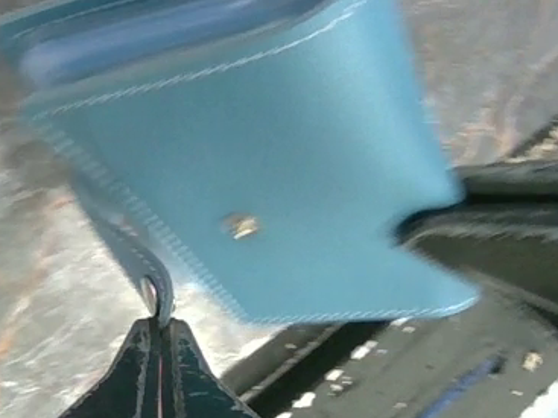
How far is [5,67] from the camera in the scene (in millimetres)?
167

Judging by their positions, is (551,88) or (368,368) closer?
(368,368)

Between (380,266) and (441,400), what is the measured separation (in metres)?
0.184

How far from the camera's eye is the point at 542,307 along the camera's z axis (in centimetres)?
15.9

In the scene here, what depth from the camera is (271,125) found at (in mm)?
127

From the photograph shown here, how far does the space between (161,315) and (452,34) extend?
176mm

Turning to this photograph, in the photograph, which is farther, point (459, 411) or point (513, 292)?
point (459, 411)

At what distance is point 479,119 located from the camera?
0.935 feet

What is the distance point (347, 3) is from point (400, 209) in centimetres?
5.0

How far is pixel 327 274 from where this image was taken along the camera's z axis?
0.162 meters

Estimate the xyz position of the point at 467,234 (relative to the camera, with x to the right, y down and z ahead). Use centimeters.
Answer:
(3.7, 0.6, 14.2)

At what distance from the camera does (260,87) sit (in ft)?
0.394

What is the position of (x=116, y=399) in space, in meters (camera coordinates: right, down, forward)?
(-0.024, 0.028, 0.094)

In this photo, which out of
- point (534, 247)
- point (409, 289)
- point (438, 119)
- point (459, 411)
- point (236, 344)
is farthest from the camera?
point (459, 411)

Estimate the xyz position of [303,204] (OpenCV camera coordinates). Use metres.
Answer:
(0.005, -0.001, 0.144)

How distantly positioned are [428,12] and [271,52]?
155 millimetres

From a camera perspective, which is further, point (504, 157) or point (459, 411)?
point (459, 411)

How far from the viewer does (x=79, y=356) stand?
0.201m

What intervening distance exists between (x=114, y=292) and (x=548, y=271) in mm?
122

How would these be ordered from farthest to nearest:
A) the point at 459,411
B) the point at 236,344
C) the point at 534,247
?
the point at 459,411, the point at 236,344, the point at 534,247

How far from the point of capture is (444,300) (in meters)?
0.166

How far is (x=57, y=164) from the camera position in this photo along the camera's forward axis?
18.1 cm

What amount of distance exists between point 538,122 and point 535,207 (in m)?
0.182
